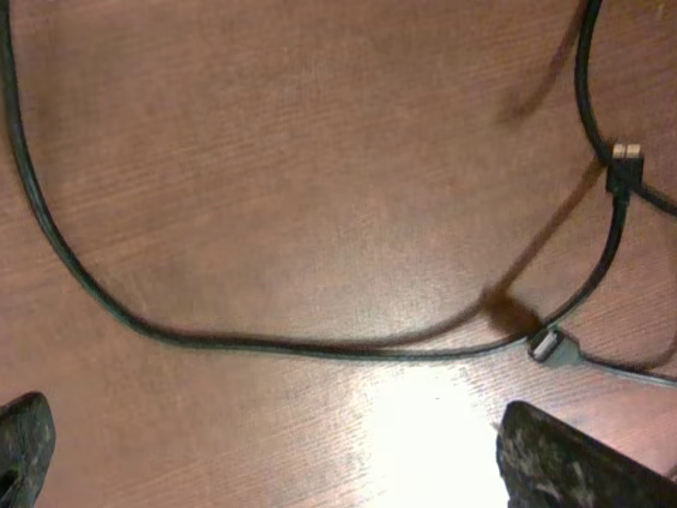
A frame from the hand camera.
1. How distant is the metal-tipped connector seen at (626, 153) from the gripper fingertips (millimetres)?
about 257 millimeters
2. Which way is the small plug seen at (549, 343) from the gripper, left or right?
right
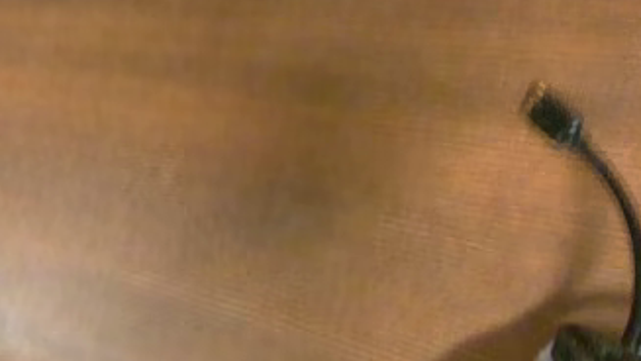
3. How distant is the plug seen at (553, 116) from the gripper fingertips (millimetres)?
about 228 millimeters
